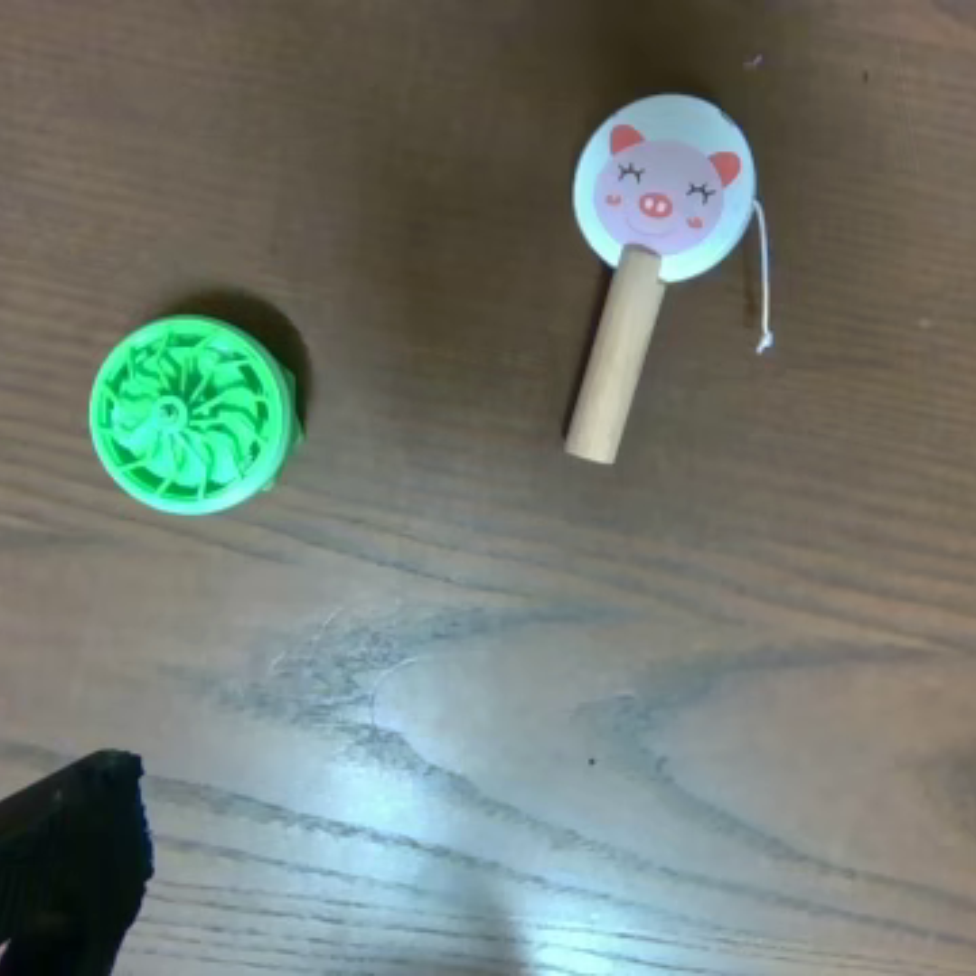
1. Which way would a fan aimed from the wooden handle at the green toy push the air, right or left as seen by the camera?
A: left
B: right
A
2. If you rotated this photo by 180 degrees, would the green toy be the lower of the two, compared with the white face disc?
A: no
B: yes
A
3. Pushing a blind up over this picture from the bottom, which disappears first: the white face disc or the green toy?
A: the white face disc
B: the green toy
B
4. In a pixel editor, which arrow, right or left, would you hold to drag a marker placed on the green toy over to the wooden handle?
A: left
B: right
B
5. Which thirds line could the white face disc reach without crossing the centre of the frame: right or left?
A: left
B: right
B
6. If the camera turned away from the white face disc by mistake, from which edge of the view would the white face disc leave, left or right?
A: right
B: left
A
